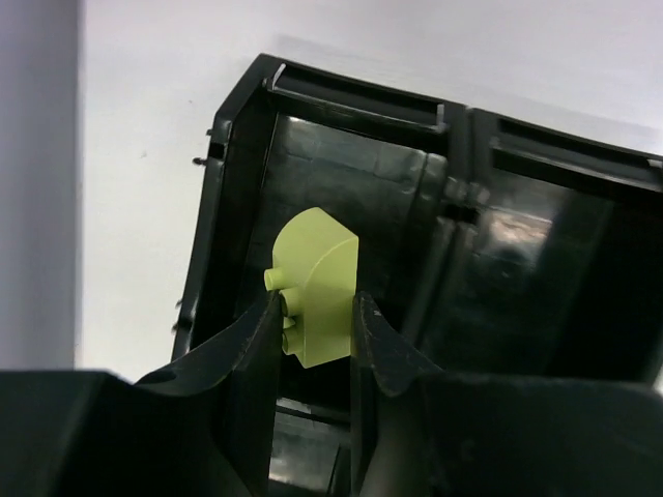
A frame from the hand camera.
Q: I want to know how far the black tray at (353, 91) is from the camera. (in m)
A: Approx. 0.223 m.
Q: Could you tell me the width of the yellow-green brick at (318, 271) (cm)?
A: Approx. 3.4 cm.
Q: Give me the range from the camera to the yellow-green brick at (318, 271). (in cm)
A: Approx. 13.3 cm.
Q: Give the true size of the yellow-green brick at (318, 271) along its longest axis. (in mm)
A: Approx. 59 mm.
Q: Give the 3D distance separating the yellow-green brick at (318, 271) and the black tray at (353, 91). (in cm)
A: Approx. 13.3 cm.
